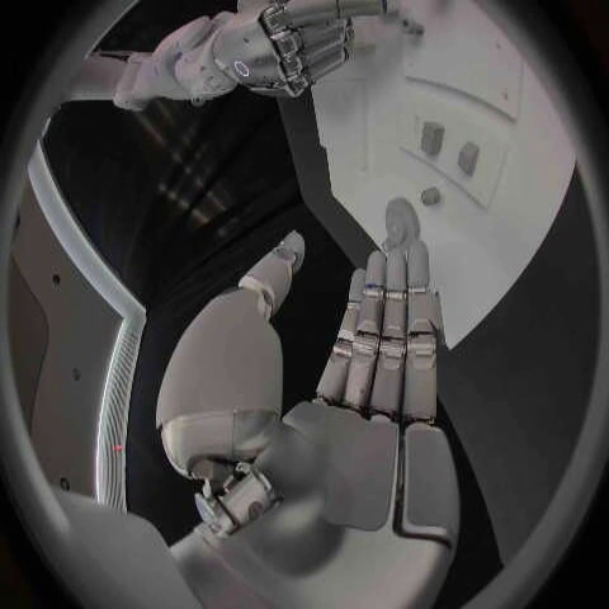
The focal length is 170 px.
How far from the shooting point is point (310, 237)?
1.049m

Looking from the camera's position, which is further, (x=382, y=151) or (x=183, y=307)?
(x=183, y=307)

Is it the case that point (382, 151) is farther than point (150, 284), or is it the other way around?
point (150, 284)

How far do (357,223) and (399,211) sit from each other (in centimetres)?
16.6

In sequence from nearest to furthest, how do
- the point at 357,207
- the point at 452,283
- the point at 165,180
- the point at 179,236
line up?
the point at 452,283 < the point at 357,207 < the point at 165,180 < the point at 179,236

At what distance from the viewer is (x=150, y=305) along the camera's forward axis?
139.8 centimetres

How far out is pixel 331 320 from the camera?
839mm

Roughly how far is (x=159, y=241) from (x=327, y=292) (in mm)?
1324

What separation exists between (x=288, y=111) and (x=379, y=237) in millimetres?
407

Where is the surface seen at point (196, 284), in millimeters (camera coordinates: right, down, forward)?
(-872, -135, 1221)

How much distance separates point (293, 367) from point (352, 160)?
725 mm

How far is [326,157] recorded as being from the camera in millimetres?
325

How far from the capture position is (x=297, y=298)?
0.928 metres

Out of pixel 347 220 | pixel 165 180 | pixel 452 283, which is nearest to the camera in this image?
pixel 452 283

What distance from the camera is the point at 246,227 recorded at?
3.979ft

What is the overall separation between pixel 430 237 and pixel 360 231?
0.190 meters

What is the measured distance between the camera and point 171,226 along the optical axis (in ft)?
3.314

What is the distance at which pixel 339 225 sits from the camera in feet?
1.459

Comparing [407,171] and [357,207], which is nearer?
[407,171]

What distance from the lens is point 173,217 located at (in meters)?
0.972

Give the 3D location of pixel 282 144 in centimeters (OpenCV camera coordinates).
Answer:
(-14.3, -79.0, 87.9)

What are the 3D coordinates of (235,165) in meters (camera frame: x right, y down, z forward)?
(-0.435, -0.695, 0.891)

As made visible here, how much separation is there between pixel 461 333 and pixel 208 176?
50.08 inches
